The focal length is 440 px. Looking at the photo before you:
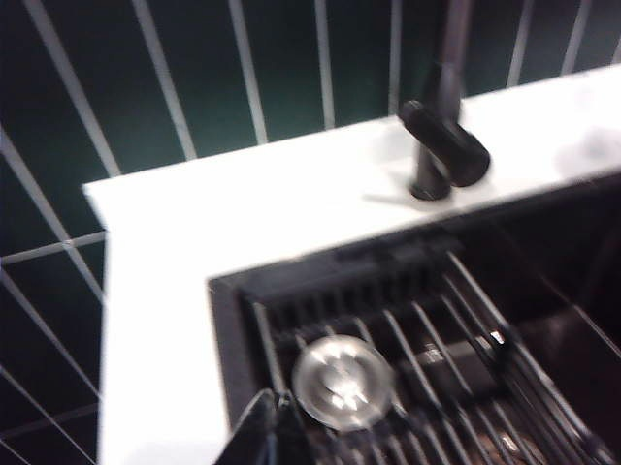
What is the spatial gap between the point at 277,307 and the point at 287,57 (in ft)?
0.79

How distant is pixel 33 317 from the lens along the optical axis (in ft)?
1.74

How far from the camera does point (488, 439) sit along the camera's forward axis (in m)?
0.36

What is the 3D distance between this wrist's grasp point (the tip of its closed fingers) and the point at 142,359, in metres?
0.30

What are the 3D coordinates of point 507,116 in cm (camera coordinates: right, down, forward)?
(23.7, -14.7, 55.6)

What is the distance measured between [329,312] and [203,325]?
0.12 meters

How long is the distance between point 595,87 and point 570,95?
37 millimetres

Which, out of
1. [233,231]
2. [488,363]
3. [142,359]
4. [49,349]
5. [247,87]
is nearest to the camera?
[142,359]

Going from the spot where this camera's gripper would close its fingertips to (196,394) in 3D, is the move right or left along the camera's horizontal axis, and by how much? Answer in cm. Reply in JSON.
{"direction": "left", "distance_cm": 8.2}

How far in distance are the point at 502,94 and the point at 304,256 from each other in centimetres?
32.3

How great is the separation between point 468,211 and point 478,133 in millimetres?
151

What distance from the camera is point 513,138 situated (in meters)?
0.57

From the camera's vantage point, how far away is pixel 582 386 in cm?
52.7

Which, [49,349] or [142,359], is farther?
[49,349]

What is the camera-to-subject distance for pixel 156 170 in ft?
1.50

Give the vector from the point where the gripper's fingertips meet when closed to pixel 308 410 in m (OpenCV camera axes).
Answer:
(0.000, 0.111, 0.278)

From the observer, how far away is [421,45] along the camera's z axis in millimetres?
458

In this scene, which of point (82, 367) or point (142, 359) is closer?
point (142, 359)

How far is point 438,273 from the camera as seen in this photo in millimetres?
438

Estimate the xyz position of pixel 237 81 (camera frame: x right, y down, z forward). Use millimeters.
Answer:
(-79, -147, 426)

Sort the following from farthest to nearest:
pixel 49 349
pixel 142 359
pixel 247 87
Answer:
pixel 49 349 > pixel 247 87 > pixel 142 359

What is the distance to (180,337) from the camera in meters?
0.37

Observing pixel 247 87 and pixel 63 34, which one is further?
pixel 247 87

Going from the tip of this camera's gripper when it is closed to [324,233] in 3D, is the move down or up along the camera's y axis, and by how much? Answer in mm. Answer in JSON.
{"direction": "up", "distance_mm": 38}

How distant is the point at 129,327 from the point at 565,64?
0.56 meters

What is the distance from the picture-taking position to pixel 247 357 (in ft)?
1.14

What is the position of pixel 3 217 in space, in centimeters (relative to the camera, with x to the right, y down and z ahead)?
(-31.4, -1.6, 44.0)
